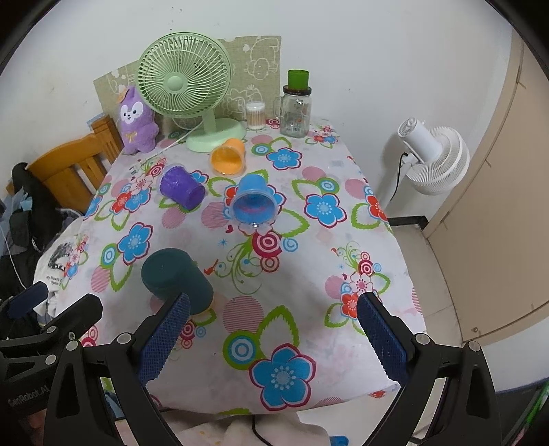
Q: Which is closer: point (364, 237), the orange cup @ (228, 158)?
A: Point (364, 237)
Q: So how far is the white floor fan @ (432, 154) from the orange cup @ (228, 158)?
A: Roughly 65.4cm
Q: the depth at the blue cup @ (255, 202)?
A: Roughly 39.3cm
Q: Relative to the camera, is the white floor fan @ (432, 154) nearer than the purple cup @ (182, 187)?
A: No
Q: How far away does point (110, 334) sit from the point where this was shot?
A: Roughly 24.7cm
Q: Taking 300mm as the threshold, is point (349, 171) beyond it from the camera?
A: Yes
